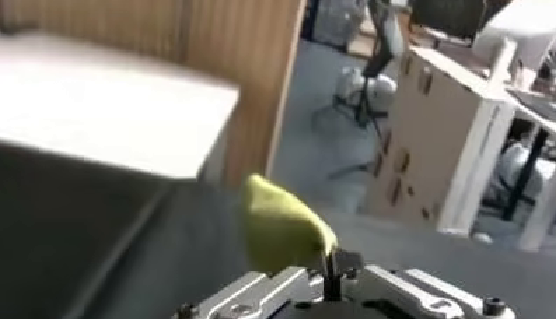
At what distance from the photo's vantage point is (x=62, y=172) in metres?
0.631

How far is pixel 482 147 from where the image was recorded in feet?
4.139

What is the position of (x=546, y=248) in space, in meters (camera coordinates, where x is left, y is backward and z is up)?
(-1.425, -2.341, -0.470)

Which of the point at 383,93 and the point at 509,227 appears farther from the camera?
the point at 383,93

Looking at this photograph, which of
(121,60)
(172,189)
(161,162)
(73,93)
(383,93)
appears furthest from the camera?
(383,93)

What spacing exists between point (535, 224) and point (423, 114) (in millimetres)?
602

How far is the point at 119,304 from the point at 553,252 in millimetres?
2493

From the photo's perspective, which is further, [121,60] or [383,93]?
[383,93]

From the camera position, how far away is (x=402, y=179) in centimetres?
169.3

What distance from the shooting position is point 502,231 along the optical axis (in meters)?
2.420

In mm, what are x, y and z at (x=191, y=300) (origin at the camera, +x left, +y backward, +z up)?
(85, -466, -139)

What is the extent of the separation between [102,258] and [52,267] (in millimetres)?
47

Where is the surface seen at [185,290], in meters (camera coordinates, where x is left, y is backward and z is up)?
(0.093, -0.478, -0.133)

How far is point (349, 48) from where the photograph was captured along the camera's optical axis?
5.974 m

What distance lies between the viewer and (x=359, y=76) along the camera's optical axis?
3931mm

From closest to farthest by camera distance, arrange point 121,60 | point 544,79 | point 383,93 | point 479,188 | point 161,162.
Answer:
point 161,162
point 121,60
point 479,188
point 544,79
point 383,93

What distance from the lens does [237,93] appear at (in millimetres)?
1142

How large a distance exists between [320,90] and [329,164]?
1.558m

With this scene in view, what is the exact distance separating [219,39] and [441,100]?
71.9 cm

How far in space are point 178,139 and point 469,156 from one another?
84.5 centimetres

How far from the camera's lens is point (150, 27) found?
1397 millimetres

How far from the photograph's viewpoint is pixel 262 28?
1123 mm

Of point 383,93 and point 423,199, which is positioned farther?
point 383,93
